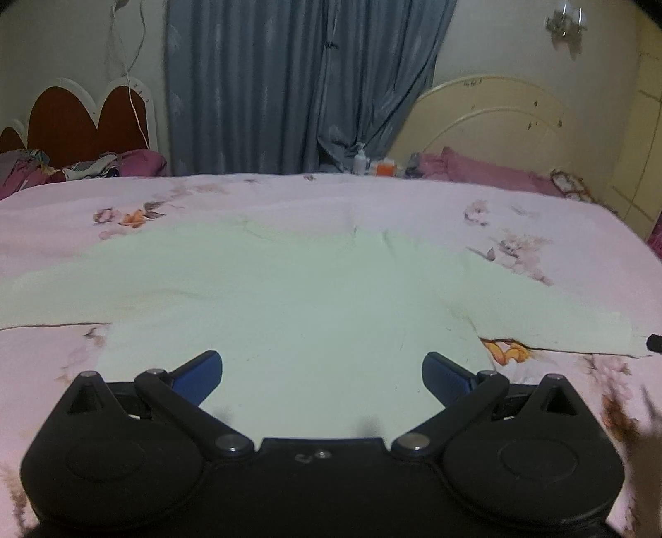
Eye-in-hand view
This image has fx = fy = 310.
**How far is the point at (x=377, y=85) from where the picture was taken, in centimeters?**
126.5

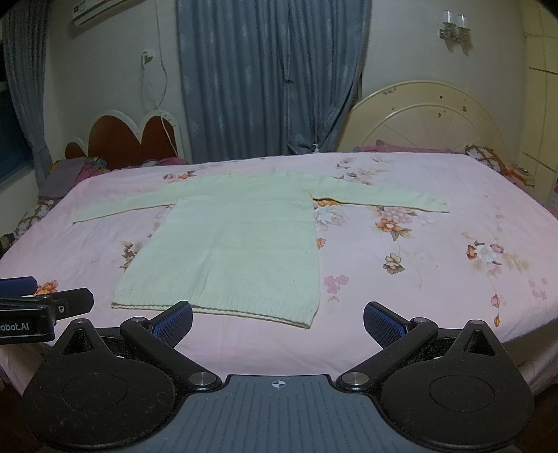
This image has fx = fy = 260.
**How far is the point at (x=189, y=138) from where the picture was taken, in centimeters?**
183.6

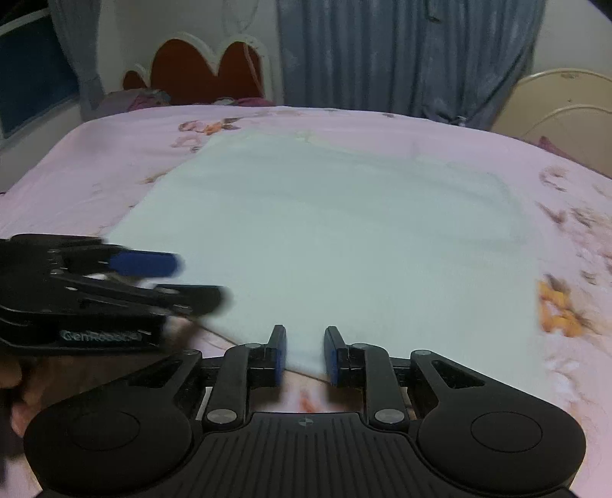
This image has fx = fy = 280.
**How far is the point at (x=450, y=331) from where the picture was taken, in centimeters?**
16.2

